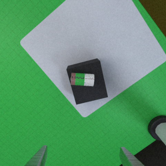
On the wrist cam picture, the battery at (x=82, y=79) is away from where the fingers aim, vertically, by 0.025 m up.
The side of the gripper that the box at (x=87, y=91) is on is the right.
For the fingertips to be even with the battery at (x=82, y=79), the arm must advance 0.259 m.
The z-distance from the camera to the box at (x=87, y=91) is 0.439 m.
